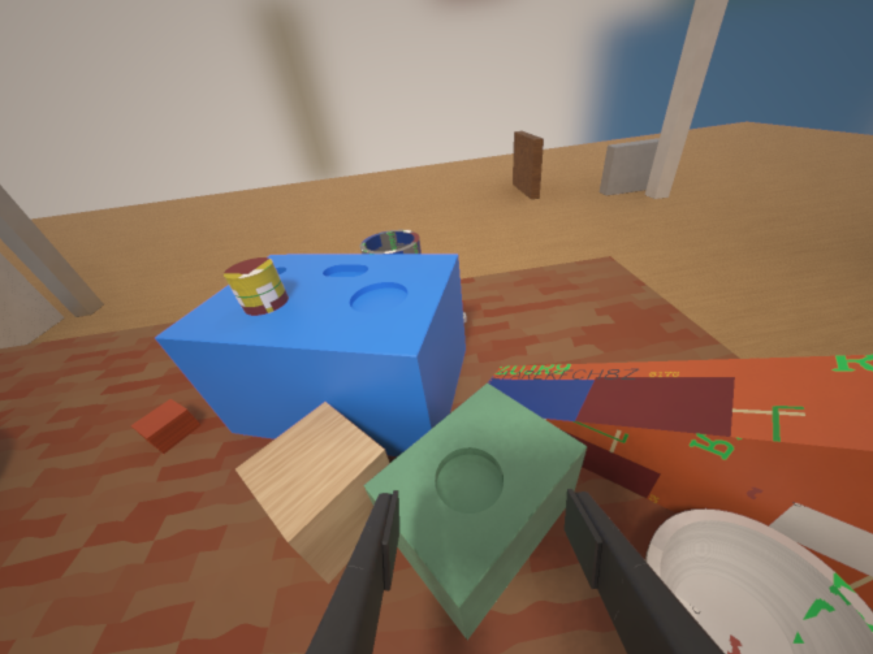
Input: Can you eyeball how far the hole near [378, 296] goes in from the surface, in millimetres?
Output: 4
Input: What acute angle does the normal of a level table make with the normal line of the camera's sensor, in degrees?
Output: 54
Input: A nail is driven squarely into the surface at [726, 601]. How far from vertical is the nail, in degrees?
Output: 0
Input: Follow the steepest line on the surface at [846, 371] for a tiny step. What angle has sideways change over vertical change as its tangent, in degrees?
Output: 63
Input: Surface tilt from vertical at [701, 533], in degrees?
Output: 17
